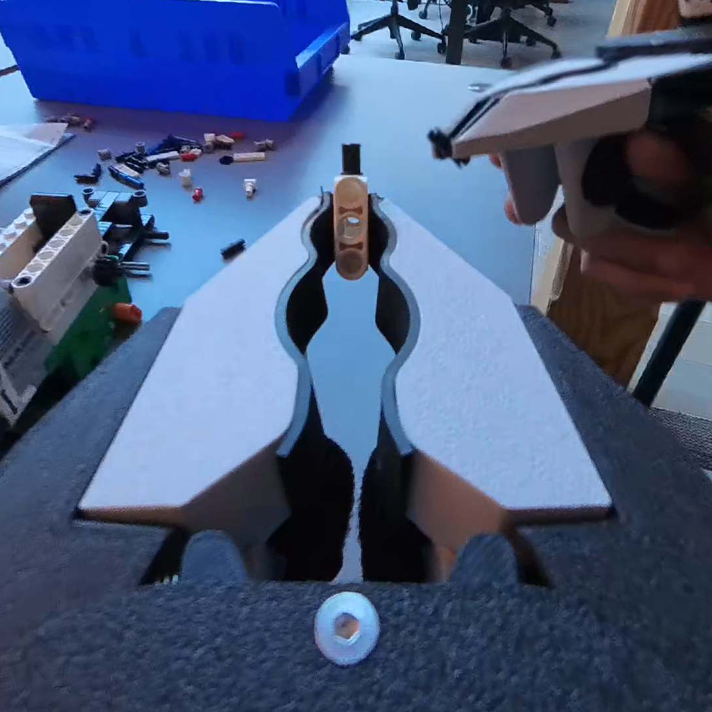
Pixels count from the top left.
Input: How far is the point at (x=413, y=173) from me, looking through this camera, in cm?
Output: 38.6 centimeters
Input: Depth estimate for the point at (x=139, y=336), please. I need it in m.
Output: 0.090 meters
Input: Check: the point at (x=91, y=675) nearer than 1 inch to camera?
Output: No
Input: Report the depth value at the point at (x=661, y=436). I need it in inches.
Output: 3.0 inches
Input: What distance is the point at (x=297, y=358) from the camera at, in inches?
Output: 3.4 inches
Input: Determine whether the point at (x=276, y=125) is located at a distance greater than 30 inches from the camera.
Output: No
